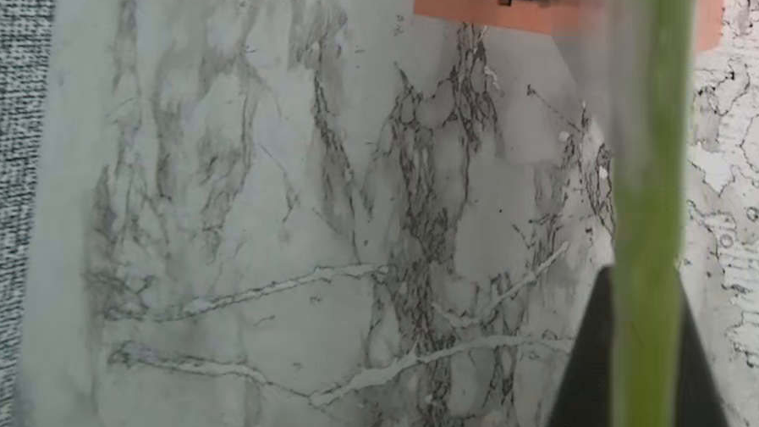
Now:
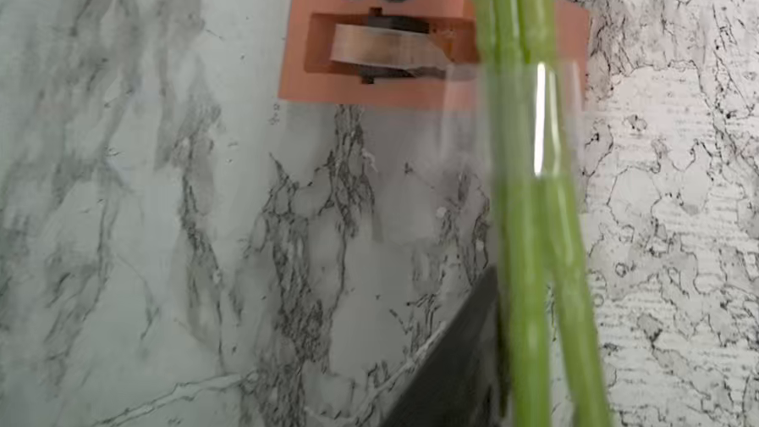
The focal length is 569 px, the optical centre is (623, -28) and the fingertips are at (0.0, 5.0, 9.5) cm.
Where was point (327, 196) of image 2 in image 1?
[451, 110]
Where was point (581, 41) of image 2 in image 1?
out of view
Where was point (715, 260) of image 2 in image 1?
out of view
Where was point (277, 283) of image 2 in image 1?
[405, 187]
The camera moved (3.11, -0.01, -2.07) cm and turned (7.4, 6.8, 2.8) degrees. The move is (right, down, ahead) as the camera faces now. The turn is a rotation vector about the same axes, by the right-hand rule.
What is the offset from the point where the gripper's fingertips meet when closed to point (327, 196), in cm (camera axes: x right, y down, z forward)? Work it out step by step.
Match in image 1: (451, 110)
Lens distortion: small
Without the rotation = (451, 110) rotated by (-7.4, -6.8, -2.8) degrees = (374, 210)
Disparity in x = 374 - 327 = 47 px
Pixels from centre = 374 - 623 = -249 px
Depth = (focal length · move right - pixels from centre · move ahead) / disparity = (569 · 3.11 - (-249) · (-2.07)) / 47 = (1769.59 - 515.43) / 47 = 1254.16 / 47 = 26.7 cm
Right of the camera ≈ -13.9 cm
Down from the camera ≈ 9.9 cm
Offset = (right, down, depth) - fingertips = (-13.9, 9.9, 26.7) - (0.0, 5.0, 9.5) = (-13.9, 4.9, 17.2) cm
Between the fingers? no
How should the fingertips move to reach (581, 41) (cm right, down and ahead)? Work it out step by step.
Match in image 1: out of view, so can't triangulate
Depth ≈ 24.7 cm
Right of the camera ≈ -1.8 cm
Down from the camera ≈ 2.8 cm
Offset = (right, down, depth) - fingertips = (-1.8, 2.8, 24.7) - (0.0, 5.0, 9.5) = (-1.8, -2.2, 15.2) cm
Between the fingers? no
